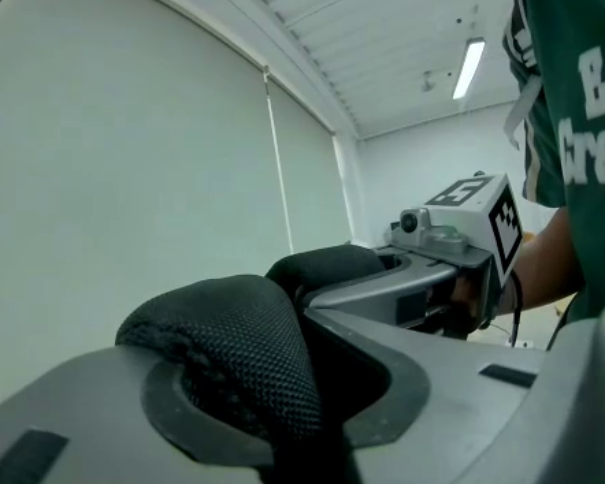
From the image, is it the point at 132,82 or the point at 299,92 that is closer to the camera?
the point at 132,82

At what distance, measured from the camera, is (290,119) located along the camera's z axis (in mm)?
1960

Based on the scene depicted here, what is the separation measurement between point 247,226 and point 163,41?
4.041 ft

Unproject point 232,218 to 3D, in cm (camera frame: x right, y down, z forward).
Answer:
(-39.9, -13.1, 112.6)

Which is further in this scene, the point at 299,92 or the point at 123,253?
the point at 299,92

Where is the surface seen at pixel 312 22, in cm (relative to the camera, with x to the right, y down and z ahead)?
(16.5, -211.1, 136.3)

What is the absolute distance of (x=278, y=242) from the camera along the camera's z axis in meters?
1.52

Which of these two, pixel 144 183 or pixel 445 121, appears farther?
pixel 445 121

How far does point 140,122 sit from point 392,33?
2.68 m

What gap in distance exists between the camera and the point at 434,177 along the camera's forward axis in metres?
3.81

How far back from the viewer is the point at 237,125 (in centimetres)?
122.1

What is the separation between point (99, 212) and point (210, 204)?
0.53 metres

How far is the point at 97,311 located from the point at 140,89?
0.96m

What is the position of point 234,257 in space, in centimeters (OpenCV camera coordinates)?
(-37.4, 9.3, 112.1)

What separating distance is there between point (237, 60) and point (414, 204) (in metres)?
4.07

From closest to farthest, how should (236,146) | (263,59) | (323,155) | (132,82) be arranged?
(132,82) < (236,146) < (263,59) < (323,155)

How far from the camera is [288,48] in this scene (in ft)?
4.83

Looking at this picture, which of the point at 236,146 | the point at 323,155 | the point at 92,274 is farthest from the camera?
the point at 323,155

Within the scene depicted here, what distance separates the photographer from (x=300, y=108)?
7.387 ft

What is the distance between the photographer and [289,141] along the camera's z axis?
187.7cm

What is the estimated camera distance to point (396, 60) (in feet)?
6.72

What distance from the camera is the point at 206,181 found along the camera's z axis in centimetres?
97.8

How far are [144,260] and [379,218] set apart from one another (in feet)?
14.52
